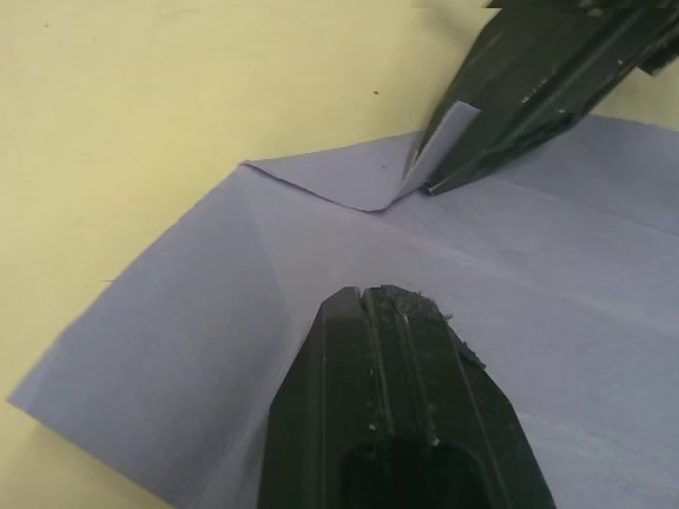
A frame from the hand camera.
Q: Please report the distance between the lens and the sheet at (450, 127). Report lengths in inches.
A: 4.3 inches.
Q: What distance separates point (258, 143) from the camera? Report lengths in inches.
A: 5.0 inches.
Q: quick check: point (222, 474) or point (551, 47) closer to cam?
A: Point (222, 474).
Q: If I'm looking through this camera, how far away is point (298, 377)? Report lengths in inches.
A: 2.6 inches.
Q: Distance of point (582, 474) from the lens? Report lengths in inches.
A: 3.3 inches.
